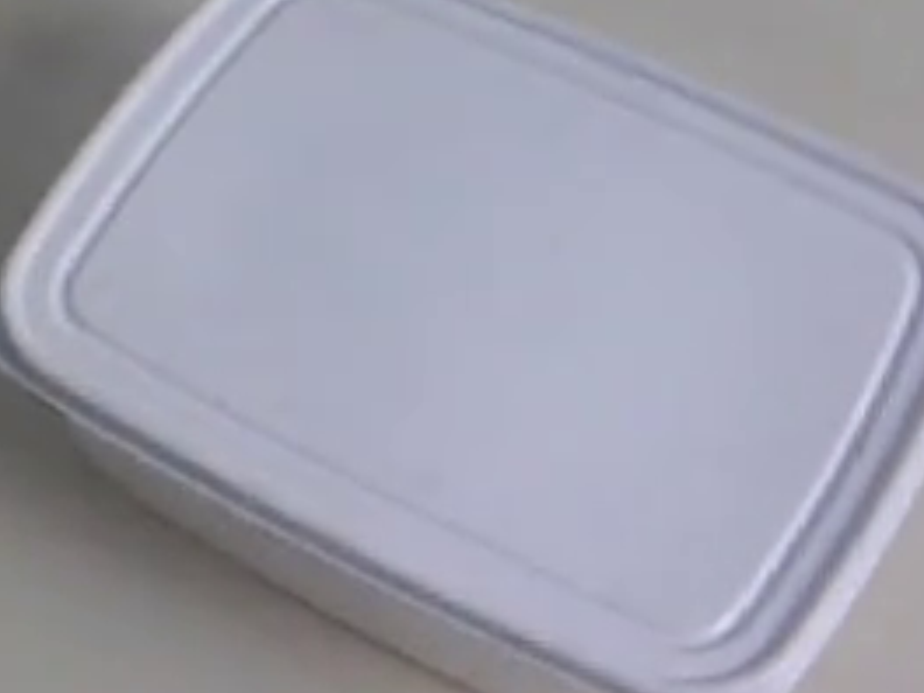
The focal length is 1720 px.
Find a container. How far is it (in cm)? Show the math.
Location: (554, 362)
Edges: (95, 137), (890, 534)
Span in the image = sqrt((890 - 95)^2 + (534 - 137)^2) = 889 px
Real span ≈ 19.0 cm
Distance from the camera = focal length * real span / span in the image = 1720 * 19.0 / 889 = 36.8 cm
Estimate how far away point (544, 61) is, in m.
0.384
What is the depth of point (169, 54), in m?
0.388
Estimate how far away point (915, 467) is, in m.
0.340
